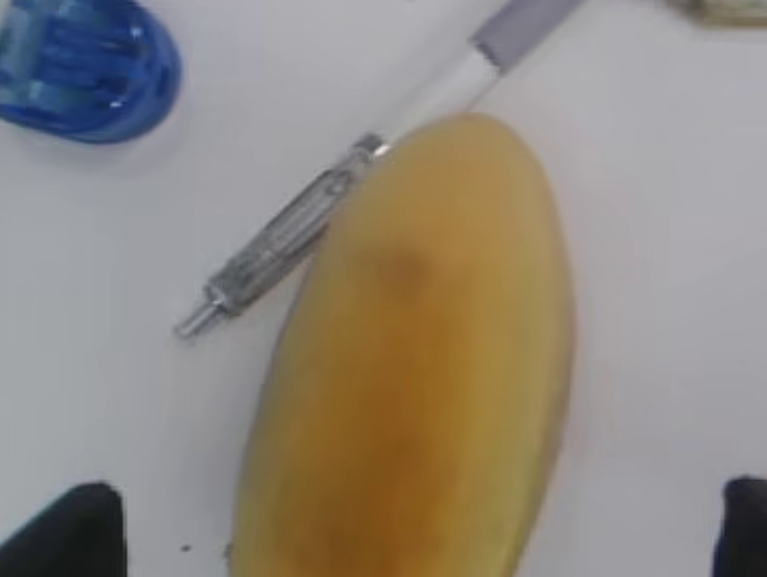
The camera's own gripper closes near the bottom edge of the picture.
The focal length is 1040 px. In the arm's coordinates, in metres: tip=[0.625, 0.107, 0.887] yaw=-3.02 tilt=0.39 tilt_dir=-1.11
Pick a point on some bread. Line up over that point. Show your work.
Bread: at (399, 423)
Spot straight below the gripper: (460, 461)
Error right in the picture ≈ -0.010 m
Error up in the picture ≈ 0.007 m
Picture right, in the arm's axes = (cos(yaw), sin(yaw)) = (cos(-3.02), sin(-3.02)) = (-0.993, -0.121)
Picture up, in the arm's axes = (-sin(yaw), cos(yaw)) = (0.121, -0.993)
Move = error right * picture right + error up * picture up = -0.010 * (-0.993, -0.121) + 0.007 * (0.121, -0.993) = (0.011, -0.006) m
Goal = tip + move = (0.625, 0.107) + (0.011, -0.006) = (0.636, 0.101) m
Distance to move = sqrt(0.011^2 + (-0.006)^2) = 0.013 m
Lined up before the move (within 0.02 m)? 0.013 < 0.02, so yes
